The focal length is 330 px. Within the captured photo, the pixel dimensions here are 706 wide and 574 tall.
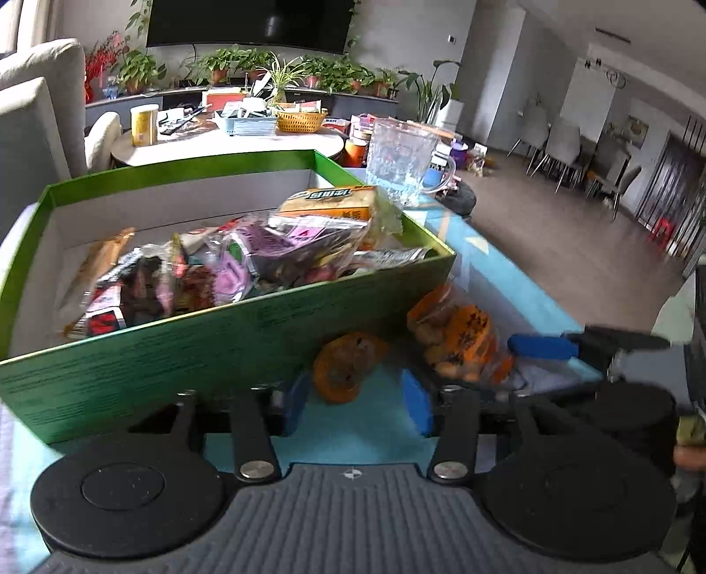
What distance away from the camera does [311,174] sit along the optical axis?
33.3cm

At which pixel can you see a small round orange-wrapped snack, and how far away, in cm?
(346,368), 18.3 cm

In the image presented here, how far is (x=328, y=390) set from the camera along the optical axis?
0.179 meters

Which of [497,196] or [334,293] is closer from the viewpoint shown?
[334,293]

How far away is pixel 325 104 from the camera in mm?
2366

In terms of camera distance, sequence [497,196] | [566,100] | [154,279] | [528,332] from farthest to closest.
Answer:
[566,100] → [497,196] → [528,332] → [154,279]

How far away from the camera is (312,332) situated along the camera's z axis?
17.1cm

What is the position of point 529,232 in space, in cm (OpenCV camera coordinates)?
(122.0, -44.4, 203.8)

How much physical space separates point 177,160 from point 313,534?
0.299 m

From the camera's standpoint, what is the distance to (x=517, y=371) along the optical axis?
22.8 cm

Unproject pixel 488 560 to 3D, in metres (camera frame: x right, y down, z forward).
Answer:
(0.021, 0.040, 0.035)

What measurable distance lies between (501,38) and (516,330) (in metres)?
4.620

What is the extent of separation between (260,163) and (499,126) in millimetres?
4573

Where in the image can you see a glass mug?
(402, 163)

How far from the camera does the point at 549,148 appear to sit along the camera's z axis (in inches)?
124.30

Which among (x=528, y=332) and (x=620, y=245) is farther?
(x=620, y=245)

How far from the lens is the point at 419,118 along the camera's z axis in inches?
117.73

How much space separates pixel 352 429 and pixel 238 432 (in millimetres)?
109

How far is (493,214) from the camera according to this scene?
6.872 ft

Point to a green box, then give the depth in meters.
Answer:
[229,349], 0.146 meters
